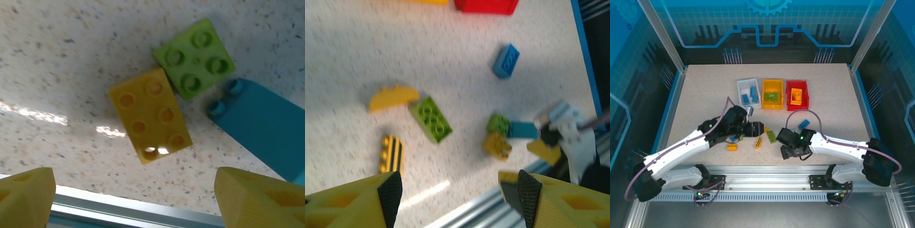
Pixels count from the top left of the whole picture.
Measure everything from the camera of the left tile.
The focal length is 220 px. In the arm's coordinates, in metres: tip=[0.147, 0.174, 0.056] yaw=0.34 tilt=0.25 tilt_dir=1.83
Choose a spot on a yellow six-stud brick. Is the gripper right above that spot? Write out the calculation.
Yellow six-stud brick: at (150, 115)
Going straight down, the gripper lands at: (132, 150)
Gap right in the picture ≈ 0.009 m
Gap up in the picture ≈ 0.020 m
Picture right, in the arm's axes = (cos(yaw), sin(yaw)) = (cos(0.34), sin(0.34)) = (0.943, 0.333)
Picture up, in the arm's axes = (-sin(yaw), cos(yaw)) = (-0.333, 0.943)
Move = gap right · picture right + gap up · picture up = 0.009 · (0.943, 0.333) + 0.020 · (-0.333, 0.943) = (0.002, 0.022) m
Goal = tip + move = (0.147, 0.174) + (0.002, 0.022) = (0.149, 0.196) m
Length of the move = √(0.002² + 0.022²) = 0.022 m
Lined up (within 0.02 m)? 0.022 ≥ 0.02, so no
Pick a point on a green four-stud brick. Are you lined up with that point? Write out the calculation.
Green four-stud brick: at (195, 65)
Going straight down, the gripper lands at: (132, 150)
Gap right in the picture ≈ 0.032 m
Gap up in the picture ≈ 0.047 m
Picture right, in the arm's axes = (cos(yaw), sin(yaw)) = (cos(0.34), sin(0.34)) = (0.943, 0.333)
Picture up, in the arm's axes = (-sin(yaw), cos(yaw)) = (-0.333, 0.943)
Move = gap right · picture right + gap up · picture up = 0.032 · (0.943, 0.333) + 0.047 · (-0.333, 0.943) = (0.015, 0.055) m
Goal = tip + move = (0.147, 0.174) + (0.015, 0.055) = (0.162, 0.229) m
Length of the move = √(0.015² + 0.055²) = 0.057 m
Lined up (within 0.02 m)? 0.057 ≥ 0.02, so no
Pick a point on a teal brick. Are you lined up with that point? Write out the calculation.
Teal brick: at (262, 127)
Going straight down, the gripper lands at: (132, 150)
Gap right in the picture ≈ 0.066 m
Gap up in the picture ≈ 0.016 m
Picture right, in the arm's axes = (cos(yaw), sin(yaw)) = (cos(0.34), sin(0.34)) = (0.943, 0.333)
Picture up, in the arm's axes = (-sin(yaw), cos(yaw)) = (-0.333, 0.943)
Move = gap right · picture right + gap up · picture up = 0.066 · (0.943, 0.333) + 0.016 · (-0.333, 0.943) = (0.057, 0.037) m
Goal = tip + move = (0.147, 0.174) + (0.057, 0.037) = (0.204, 0.211) m
Length of the move = √(0.057² + 0.037²) = 0.068 m
Lined up (within 0.02 m)? 0.068 ≥ 0.02, so no
